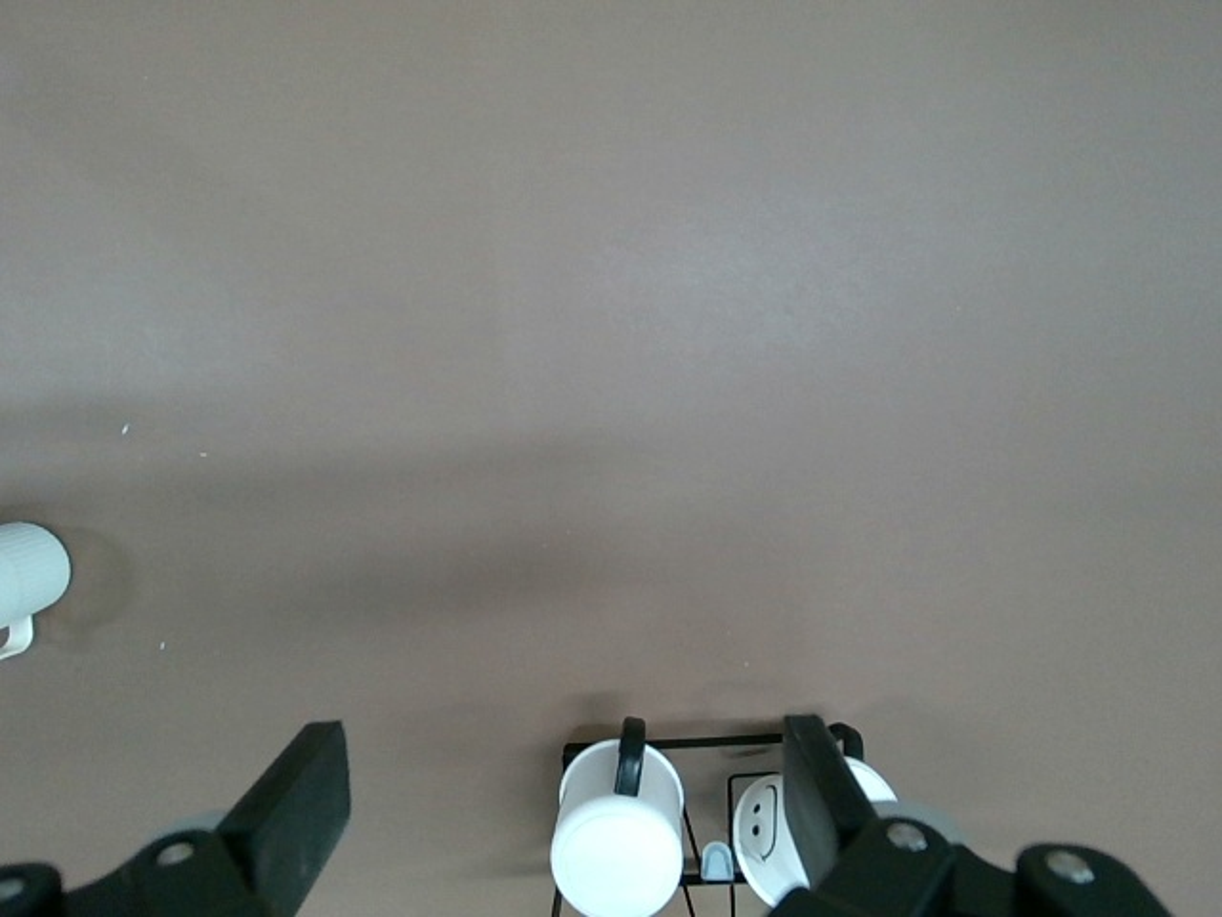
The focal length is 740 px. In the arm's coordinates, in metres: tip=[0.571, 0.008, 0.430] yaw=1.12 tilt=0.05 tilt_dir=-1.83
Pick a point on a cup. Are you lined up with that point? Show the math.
Cup: pixel (617, 841)
Going straight down, the gripper lands at: (623, 468)
Offset right in the image ≈ -0.001 m
Offset up in the image ≈ -0.219 m
Image right, in the arm's axes = (cos(yaw), sin(yaw)) = (cos(1.12), sin(1.12)) = (0.436, 0.900)
Image up, in the arm's axes = (-sin(yaw), cos(yaw)) = (-0.900, 0.436)
Move = offset right × image right + offset up × image up = -0.001 × (0.436, 0.900) + (-0.219) × (-0.900, 0.436) = (0.197, -0.096) m
New position = tip + move = (0.571, 0.008) + (0.197, -0.096) = (0.768, -0.088) m
Length of the move = √(0.197² + (-0.096)²) = 0.219 m
Lined up (within 0.02 m)? 0.219 ≥ 0.02, so no
